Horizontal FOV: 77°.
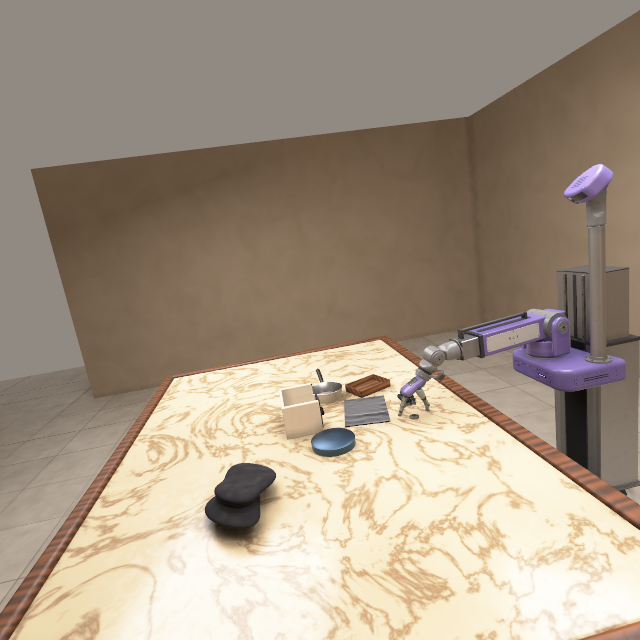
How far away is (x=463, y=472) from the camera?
1.185 meters

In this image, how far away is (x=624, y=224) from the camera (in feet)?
10.440

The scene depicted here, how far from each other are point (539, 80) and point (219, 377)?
3973 millimetres

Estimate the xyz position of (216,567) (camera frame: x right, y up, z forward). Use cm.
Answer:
(-24.9, -59.6, 96.7)

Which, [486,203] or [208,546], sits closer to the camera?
[208,546]

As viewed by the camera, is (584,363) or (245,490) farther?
(584,363)

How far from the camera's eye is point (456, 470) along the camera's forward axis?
3.934 ft

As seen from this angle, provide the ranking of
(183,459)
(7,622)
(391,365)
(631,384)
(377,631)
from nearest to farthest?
(377,631) → (7,622) → (183,459) → (631,384) → (391,365)

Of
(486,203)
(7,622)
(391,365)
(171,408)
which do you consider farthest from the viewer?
(486,203)

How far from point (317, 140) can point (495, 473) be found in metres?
4.503

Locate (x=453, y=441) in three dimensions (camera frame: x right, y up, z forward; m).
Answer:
(0.451, -0.411, 1.358)

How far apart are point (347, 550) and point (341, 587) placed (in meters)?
0.103

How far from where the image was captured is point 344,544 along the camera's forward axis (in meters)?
0.978

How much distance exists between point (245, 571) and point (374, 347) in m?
1.778

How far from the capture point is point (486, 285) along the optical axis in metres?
5.305

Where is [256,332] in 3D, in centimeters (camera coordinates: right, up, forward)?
(-80.5, -15.8, 509.1)

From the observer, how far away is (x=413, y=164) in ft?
16.495

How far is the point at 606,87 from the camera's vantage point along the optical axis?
3129 mm

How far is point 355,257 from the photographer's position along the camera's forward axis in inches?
201.55

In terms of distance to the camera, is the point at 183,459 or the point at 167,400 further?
the point at 167,400

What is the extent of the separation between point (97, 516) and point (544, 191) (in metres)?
4.411

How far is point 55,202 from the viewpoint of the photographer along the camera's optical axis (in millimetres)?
4491

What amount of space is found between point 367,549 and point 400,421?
0.651 meters
